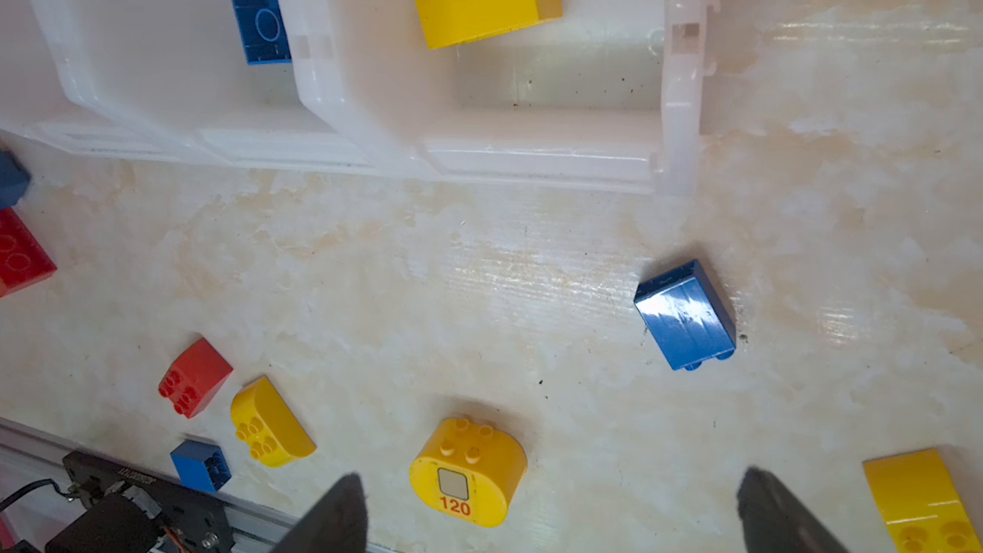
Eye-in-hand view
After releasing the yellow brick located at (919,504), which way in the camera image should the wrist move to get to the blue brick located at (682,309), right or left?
Left

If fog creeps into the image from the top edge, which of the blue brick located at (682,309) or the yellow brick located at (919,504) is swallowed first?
The blue brick

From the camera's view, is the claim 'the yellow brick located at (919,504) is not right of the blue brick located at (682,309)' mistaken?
Yes

